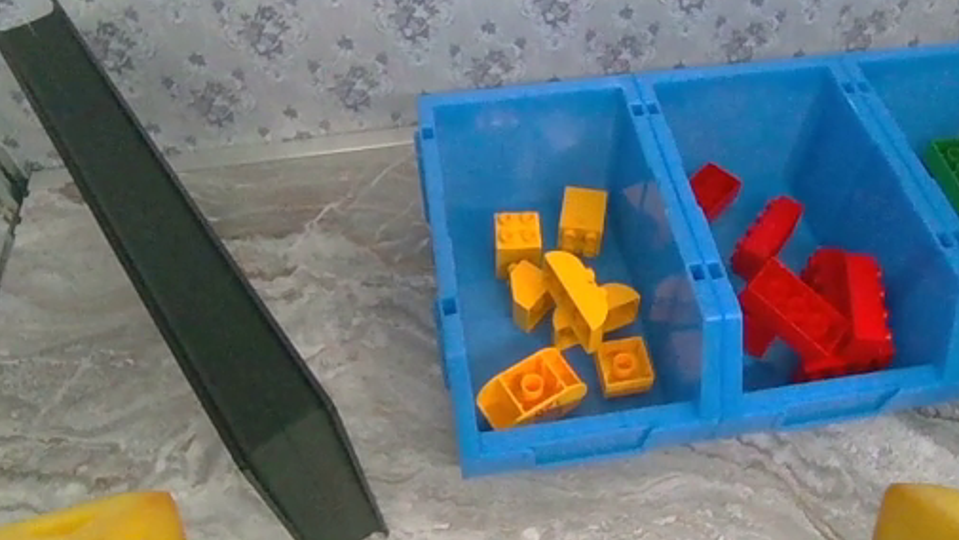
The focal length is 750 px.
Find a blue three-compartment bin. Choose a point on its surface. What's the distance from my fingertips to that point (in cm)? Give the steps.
Where the fingertips would meet: at (524, 530), depth ≈ 9.3 cm
Blue three-compartment bin: at (832, 134), depth ≈ 53.7 cm
Forward = object depth - fingertip depth = 53.7 - 9.3 = 44.4 cm
Right of the fingertips ≈ 22.9 cm
Down from the fingertips ≈ -11.9 cm
Distance = √(forward² + right² + down²) = √(44.4² + 22.9² + (-11.9)²) = 51.4 cm
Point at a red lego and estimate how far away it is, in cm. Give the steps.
Position in the image: (760, 244)
Edge pixels: (739, 272), (794, 199)
Apparent span = √((794 - 739)² + (272 - 199)²) = 91 px
Physical span ≈ 7.1 cm
Distance = focal length · physical span / apparent span = 750 · 7.1 / 91 = 58.5 cm
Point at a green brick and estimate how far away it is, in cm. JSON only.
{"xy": [950, 158], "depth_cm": 59.8}
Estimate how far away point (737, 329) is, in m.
0.41
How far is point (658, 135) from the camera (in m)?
0.49
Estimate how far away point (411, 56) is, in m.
0.62
